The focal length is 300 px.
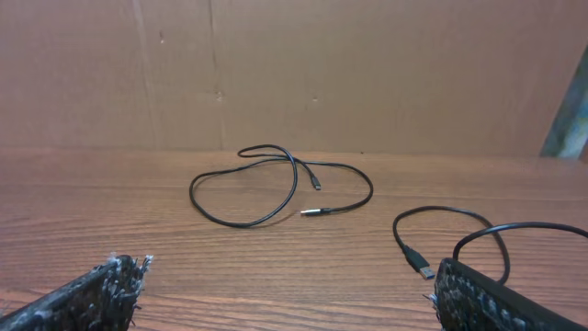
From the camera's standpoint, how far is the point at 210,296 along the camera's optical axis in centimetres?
30.5

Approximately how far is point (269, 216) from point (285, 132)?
9.98 inches

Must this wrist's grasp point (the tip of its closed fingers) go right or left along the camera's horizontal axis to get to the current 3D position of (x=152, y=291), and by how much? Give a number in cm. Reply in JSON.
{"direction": "left", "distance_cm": 14.6}

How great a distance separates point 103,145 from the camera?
0.654 meters

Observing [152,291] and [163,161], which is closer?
[152,291]

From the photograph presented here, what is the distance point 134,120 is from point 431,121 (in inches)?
24.27

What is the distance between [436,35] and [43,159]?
2.638ft

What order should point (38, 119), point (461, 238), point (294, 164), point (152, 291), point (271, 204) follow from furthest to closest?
point (38, 119), point (294, 164), point (271, 204), point (461, 238), point (152, 291)

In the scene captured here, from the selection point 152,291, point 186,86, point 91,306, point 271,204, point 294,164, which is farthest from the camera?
point 186,86

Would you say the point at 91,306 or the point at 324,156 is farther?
the point at 324,156

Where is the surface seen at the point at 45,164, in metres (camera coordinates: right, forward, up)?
(-0.484, 0.580, -0.001)

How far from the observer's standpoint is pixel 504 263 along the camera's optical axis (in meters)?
0.343

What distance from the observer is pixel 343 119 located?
1.997ft

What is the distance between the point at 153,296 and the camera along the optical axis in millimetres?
304

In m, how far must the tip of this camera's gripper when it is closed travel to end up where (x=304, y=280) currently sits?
0.247

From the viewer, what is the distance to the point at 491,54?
54.5 cm

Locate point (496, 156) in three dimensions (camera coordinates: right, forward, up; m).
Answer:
(0.426, 0.614, 0.015)

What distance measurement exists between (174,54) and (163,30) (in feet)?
0.147

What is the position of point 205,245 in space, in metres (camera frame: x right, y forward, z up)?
(-0.108, 0.372, -0.102)

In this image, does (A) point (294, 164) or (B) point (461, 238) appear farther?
(A) point (294, 164)

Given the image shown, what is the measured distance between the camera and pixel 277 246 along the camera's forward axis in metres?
0.372

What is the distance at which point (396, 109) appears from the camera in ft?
1.955

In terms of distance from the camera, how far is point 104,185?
1.661 ft

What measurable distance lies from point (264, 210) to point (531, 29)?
1.854ft

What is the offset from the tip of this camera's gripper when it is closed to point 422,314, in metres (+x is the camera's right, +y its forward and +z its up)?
(0.126, 0.191, -0.111)

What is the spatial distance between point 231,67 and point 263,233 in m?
0.343

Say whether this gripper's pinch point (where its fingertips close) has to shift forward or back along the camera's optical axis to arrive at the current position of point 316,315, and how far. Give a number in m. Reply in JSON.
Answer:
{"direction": "forward", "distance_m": 0.190}
